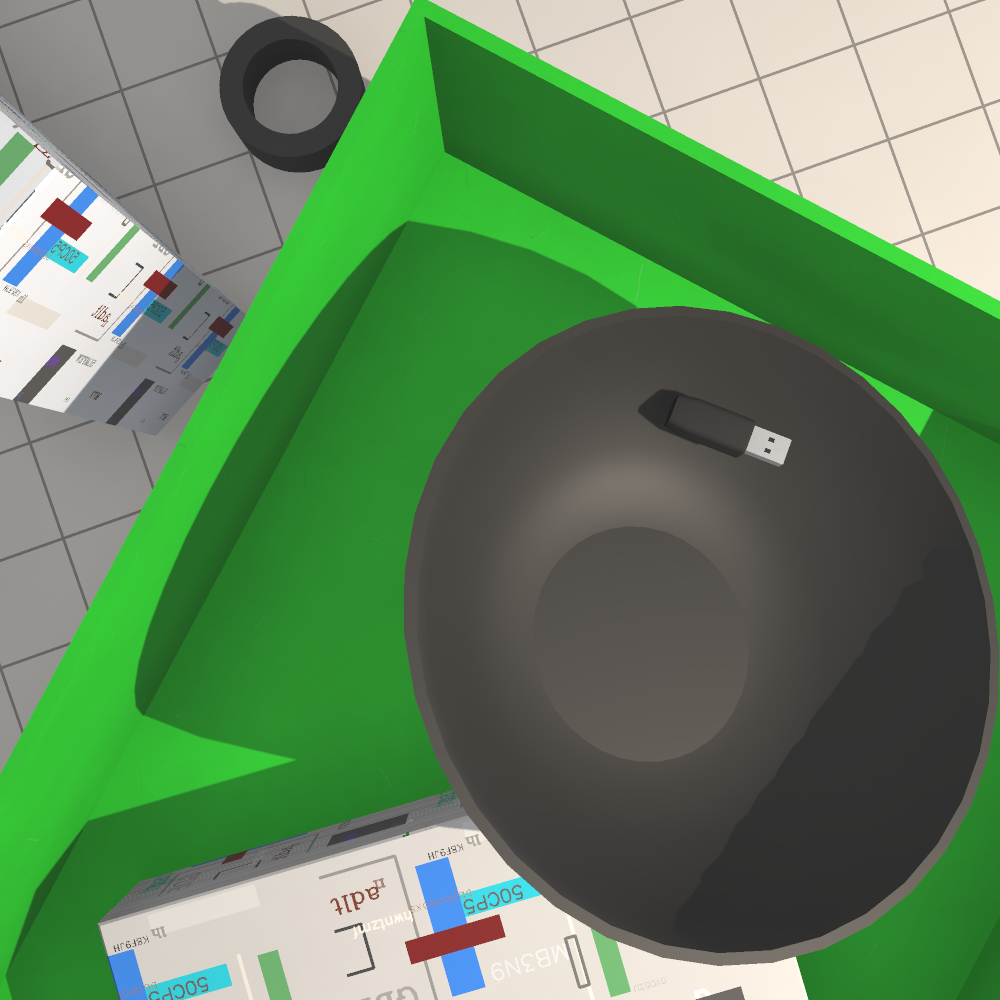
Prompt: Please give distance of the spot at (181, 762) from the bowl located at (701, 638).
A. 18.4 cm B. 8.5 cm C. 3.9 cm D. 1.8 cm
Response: A

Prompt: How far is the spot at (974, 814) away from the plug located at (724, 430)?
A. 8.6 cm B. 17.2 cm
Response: B

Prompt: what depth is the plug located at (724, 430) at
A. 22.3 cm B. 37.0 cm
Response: B

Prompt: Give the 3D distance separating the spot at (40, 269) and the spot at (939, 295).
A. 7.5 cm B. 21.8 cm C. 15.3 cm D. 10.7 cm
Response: B

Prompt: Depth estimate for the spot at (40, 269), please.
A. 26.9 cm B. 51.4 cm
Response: A

